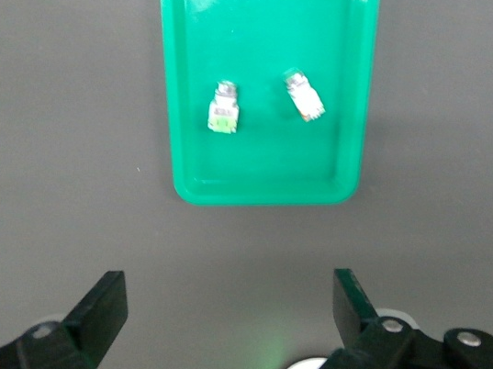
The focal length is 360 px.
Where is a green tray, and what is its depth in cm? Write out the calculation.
Pixel: (252, 13)
Opposite edges: (166, 75), (370, 75)
Span in pixels = 370 - 166 = 204 px
Real span: about 26.3 cm
Distance from the camera = focal length * real span / span in pixels = 360 * 26.3 / 204 = 46.4 cm
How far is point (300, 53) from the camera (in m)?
0.478
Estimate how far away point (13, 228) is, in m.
0.551
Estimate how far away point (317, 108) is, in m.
0.469
